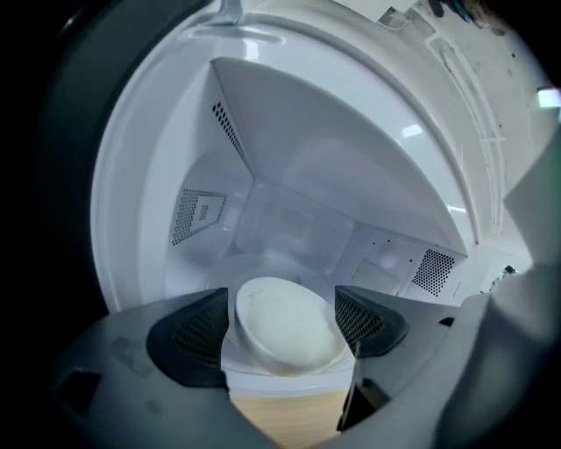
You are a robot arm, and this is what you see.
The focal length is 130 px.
In camera coordinates, the surface at (317, 250) has a depth of 317 mm.
The photo places the surface at (278, 192) at a depth of 285 mm.
The surface at (317, 250) lies at a distance from the surface at (256, 217) of about 168 mm.
The vector from the surface at (319, 217) to the surface at (294, 231) has a length of 66 mm.
Looking through the camera, the surface at (390, 246) is about 201 mm away.
The surface at (294, 231) is at a depth of 305 mm.
